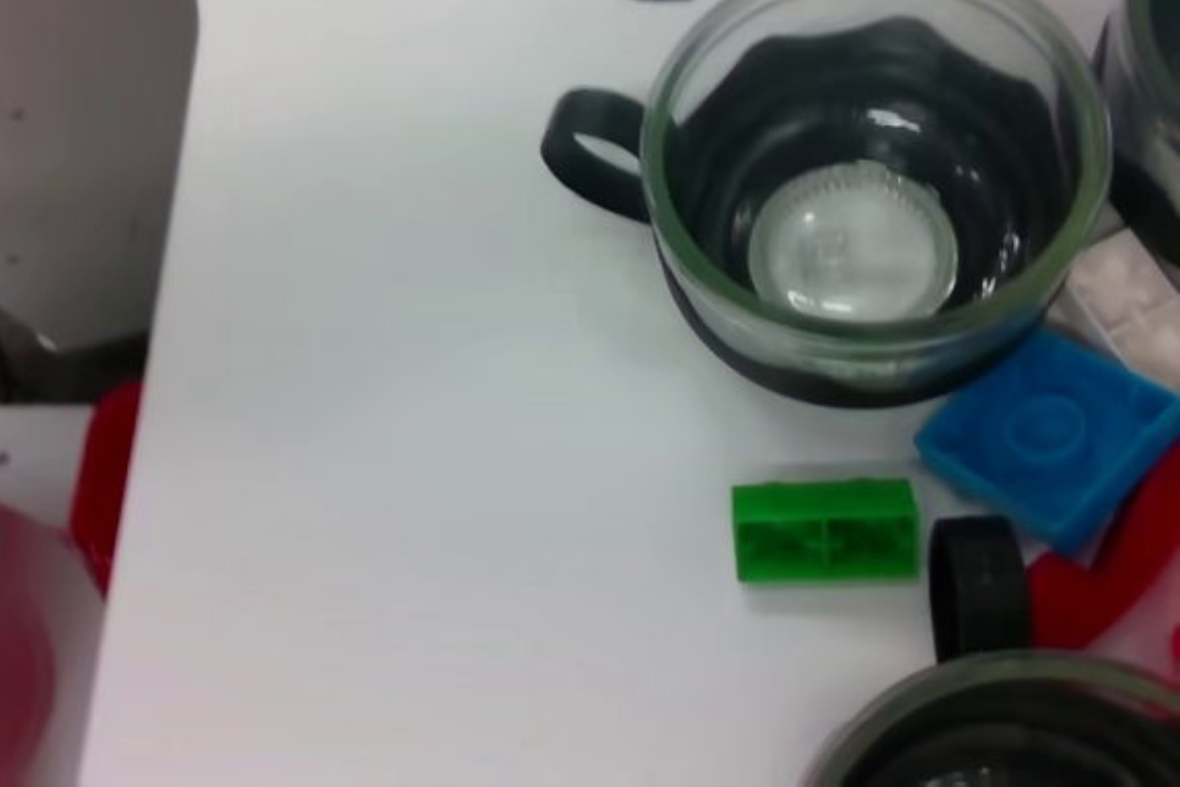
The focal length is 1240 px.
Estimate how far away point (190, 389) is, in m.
0.27
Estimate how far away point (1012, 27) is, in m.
0.22
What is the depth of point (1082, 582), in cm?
21.6
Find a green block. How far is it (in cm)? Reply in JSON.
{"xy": [823, 533], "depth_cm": 22.3}
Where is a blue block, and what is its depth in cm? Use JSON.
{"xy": [1045, 438], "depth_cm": 22.3}
